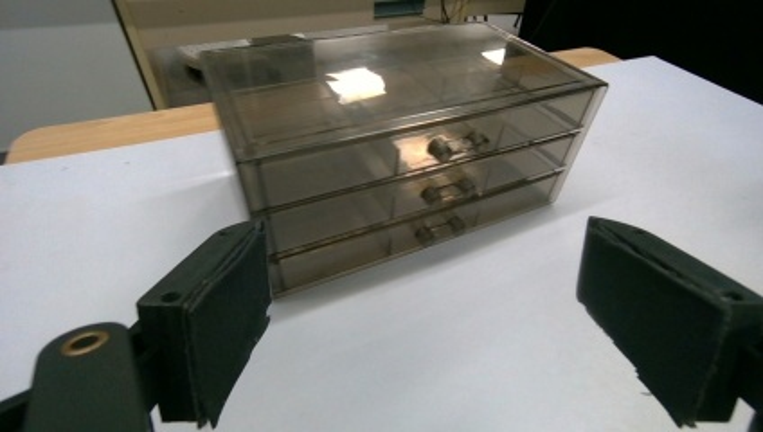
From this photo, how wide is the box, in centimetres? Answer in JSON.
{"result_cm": 16.1}

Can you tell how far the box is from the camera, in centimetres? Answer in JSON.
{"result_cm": 20.9}

